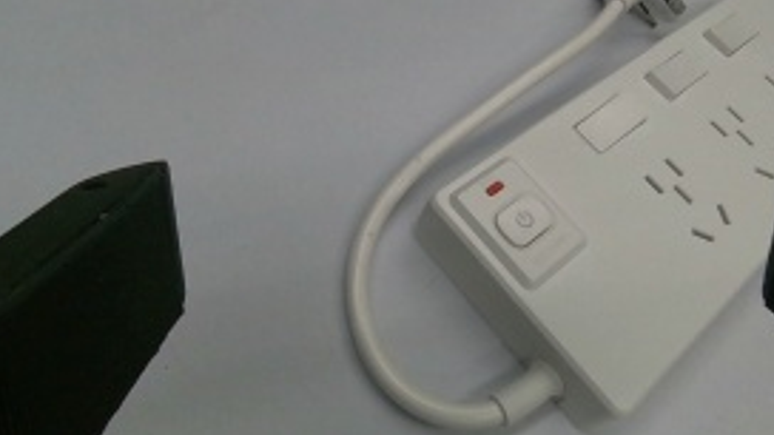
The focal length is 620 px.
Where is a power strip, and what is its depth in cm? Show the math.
Location: (598, 237)
Endpoints: (564, 105), (752, 271)
Size in pixels = √((752 - 564)² + (271 - 105)²) = 251 px
Actual size ≈ 8.4 cm
Distance = focal length × actual size / size in pixels = 620 × 8.4 / 251 = 20.7 cm
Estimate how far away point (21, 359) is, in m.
0.061
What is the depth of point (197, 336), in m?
0.179
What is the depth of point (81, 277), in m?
0.070
